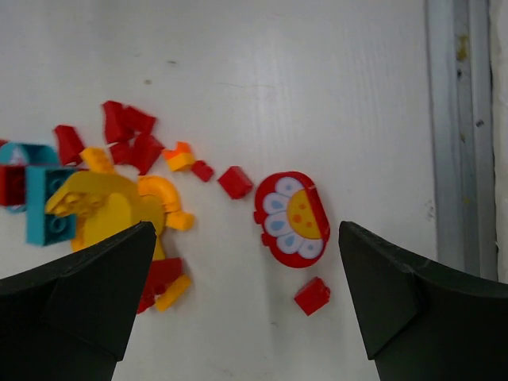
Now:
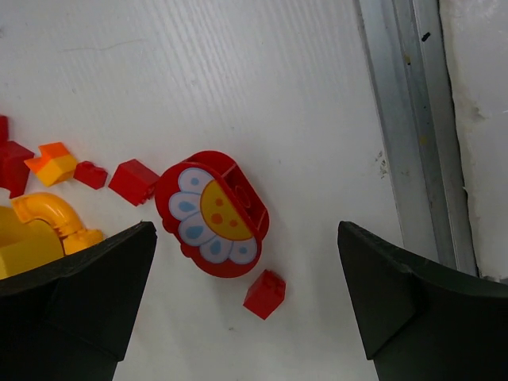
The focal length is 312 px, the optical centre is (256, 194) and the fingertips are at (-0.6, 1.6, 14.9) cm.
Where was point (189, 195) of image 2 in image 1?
[281, 196]
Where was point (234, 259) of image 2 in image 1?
[301, 253]
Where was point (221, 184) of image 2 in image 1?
[307, 193]
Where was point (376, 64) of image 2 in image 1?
[437, 136]
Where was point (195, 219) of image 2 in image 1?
[280, 215]
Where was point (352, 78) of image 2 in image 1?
[417, 142]
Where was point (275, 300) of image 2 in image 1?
[320, 300]
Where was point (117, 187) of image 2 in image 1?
[223, 183]
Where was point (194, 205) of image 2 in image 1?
[282, 205]
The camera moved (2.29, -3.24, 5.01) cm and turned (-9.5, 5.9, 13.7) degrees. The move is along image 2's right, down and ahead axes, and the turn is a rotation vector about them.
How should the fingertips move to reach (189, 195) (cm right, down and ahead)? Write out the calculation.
Same point in image 1: (281, 196)
Lens distortion: small
With the camera's turn undone = (281, 196) rotated by (9.5, -5.9, -13.7) degrees = (243, 142)
Disparity in x = 243 − 189 = 54 px
Pixels from centre = 243 − 256 = -13 px
Depth = (focal length × move right − pixels from centre × move ahead) / disparity = (312 × 2.29 − (-13) × 5.01) / 54 = (714.48 − (-65.13)) / 54 = 779.61 / 54 = 14.4 cm
Right of the camera = (x − centre x) × depth / focal length = (189 − 256) × 14.4 / 312 = -3.1 cm
Down from the camera = (y − centre y) × depth / focal length = (195 − 194) × 14.4 / 312 = 0.0 cm
Offset = (right, down, depth) − fingertips = (-3.1, 0.0, 14.4) − (-0.6, 1.6, 14.9) = (-2.5, -1.6, -0.5) cm
Would closing now pinch that exact spot? maybe
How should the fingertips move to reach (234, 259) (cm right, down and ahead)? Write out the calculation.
Same point in image 1: (301, 253)
Lens distortion: small
With the camera's turn undone = (301, 253) rotated by (9.5, -5.9, -13.7) degrees = (275, 192)
Disparity in y = 192 − 259 = -67 px
Pixels from centre = 192 − 194 = -2 px
Depth = (focal length × move down − pixels from centre × move ahead) / disparity = (312 × (-3.24) − (-2) × 5.01) / (-67) = (-1010.88 − (-10.02)) / (-67) = -1000.86 / (-67) = 14.9 cm
Right of the camera = (x − centre x) × depth / focal length = (234 − 256) × 14.9 / 312 = -1.1 cm
Down from the camera = (y − centre y) × depth / focal length = (259 − 194) × 14.9 / 312 = 3.1 cm
Offset = (right, down, depth) − fingertips = (-1.1, 3.1, 14.9) − (-0.6, 1.6, 14.9) = (-0.5, 1.5, 0.0) cm
Would closing now pinch that exact spot? yes
